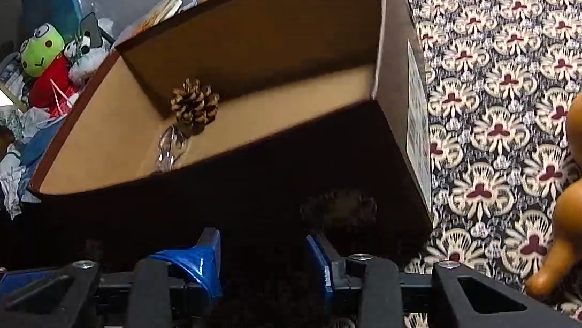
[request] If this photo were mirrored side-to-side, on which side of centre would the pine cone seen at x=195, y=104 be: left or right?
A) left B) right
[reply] B
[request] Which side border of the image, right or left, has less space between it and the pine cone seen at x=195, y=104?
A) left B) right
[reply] A
